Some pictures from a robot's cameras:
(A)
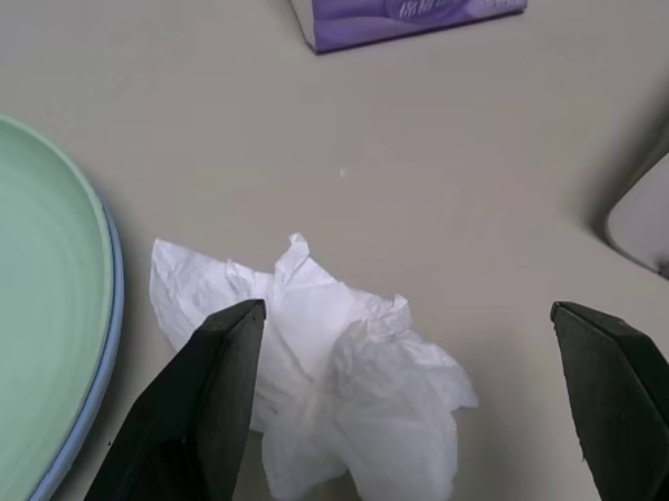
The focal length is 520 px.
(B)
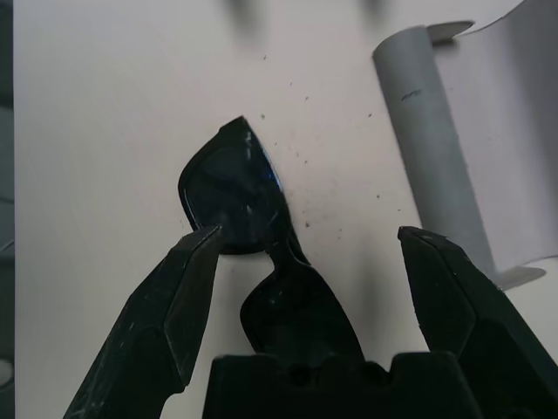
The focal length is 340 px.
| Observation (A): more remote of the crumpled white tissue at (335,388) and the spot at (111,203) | the spot at (111,203) |
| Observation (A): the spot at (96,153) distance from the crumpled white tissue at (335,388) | 16.5 cm |
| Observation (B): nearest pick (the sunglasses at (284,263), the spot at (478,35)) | the sunglasses at (284,263) |
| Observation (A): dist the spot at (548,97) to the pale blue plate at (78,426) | 23.2 cm |
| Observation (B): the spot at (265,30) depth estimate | 19.5 cm |
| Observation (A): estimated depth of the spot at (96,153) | 23.1 cm |
